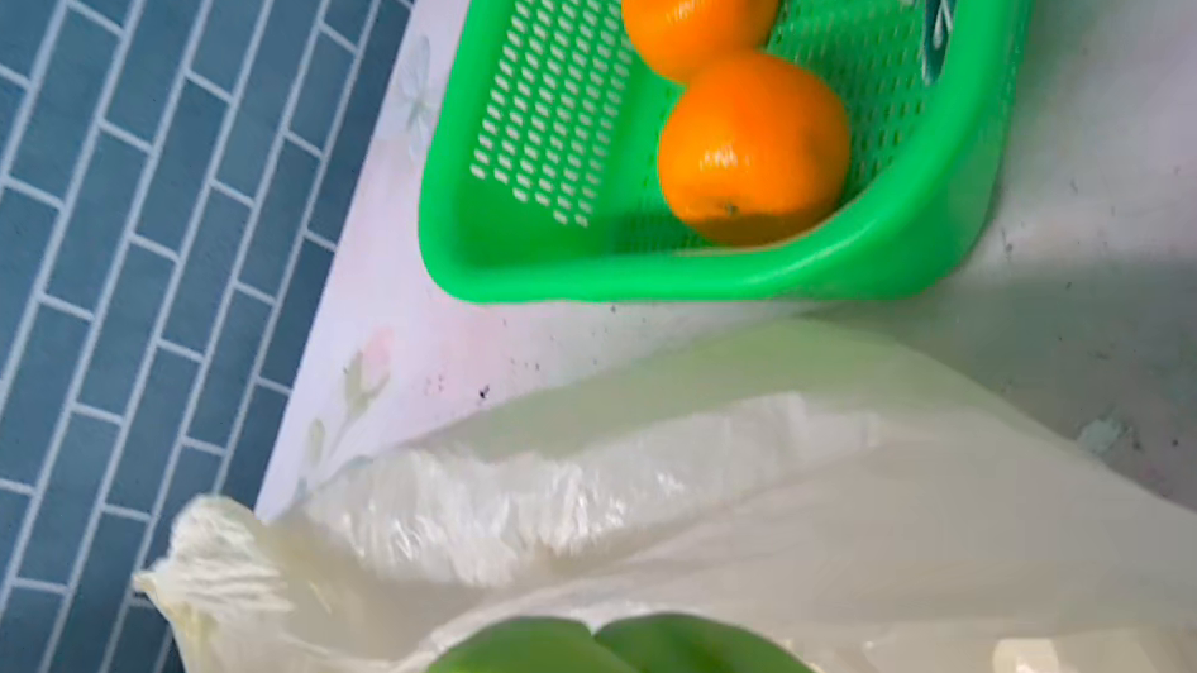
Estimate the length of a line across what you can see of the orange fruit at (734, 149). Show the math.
Real span ≈ 7.3 cm
Endpoints: (658, 149), (848, 149)
Apparent span = 848 − 658 = 190 px
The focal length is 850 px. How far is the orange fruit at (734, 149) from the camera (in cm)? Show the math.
Distance from the camera = focal length × real span / apparent span = 850 × 7.3 / 190 = 32.7 cm
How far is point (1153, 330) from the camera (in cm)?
27.0
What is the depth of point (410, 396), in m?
0.56
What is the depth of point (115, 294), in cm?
64.5
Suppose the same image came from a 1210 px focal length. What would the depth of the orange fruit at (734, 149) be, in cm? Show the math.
Distance from the camera = focal length × real span / apparent span = 1210 × 7.3 / 190 = 46.5 cm
